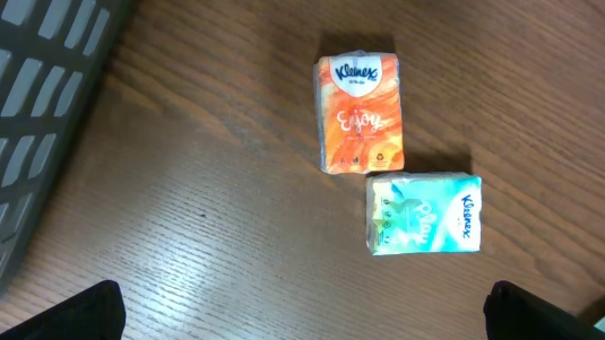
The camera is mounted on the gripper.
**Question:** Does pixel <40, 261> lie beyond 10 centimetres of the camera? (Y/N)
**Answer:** Y.

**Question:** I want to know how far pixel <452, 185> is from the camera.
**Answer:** Approx. 23.9 centimetres.

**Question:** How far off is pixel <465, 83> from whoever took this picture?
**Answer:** Approx. 26.5 centimetres.

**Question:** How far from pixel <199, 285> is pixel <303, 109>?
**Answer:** Approx. 14.6 centimetres.

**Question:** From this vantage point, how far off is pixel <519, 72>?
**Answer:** Approx. 26.8 centimetres.

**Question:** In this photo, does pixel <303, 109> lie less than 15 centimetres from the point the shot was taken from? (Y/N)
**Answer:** N.

